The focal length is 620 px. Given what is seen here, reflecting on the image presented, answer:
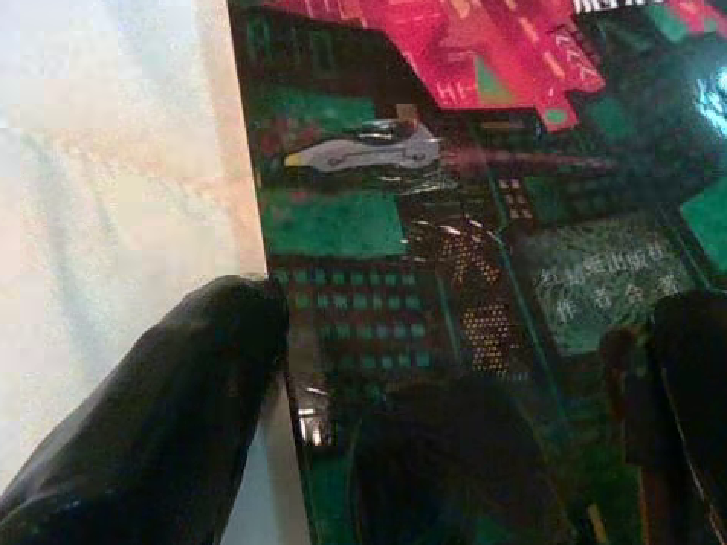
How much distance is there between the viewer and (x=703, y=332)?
0.260 feet

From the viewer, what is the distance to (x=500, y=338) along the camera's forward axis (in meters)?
0.101

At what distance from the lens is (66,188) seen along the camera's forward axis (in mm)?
113

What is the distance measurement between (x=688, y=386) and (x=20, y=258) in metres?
0.106

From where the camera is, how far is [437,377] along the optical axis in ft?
0.324

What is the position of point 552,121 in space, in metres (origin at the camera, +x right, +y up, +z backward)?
(0.035, 0.028, -0.112)

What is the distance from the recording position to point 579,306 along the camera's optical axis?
10.3 cm

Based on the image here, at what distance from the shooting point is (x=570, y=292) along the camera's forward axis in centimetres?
10.4

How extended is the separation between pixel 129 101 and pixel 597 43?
9.1 cm

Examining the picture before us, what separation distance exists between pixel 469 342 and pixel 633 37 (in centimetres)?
7.1

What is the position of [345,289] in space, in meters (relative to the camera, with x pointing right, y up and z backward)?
(-0.003, -0.003, -0.103)

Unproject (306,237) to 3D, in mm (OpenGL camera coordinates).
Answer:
(-9, 6, -106)

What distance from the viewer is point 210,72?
4.79 inches

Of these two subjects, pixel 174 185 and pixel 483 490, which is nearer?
pixel 483 490

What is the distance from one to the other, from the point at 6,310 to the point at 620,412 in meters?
0.099

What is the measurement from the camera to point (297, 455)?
97 mm

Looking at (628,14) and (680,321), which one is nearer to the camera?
(680,321)

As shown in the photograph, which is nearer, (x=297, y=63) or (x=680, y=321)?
(x=680, y=321)

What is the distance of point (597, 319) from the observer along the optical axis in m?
0.102

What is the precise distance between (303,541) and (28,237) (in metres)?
0.068
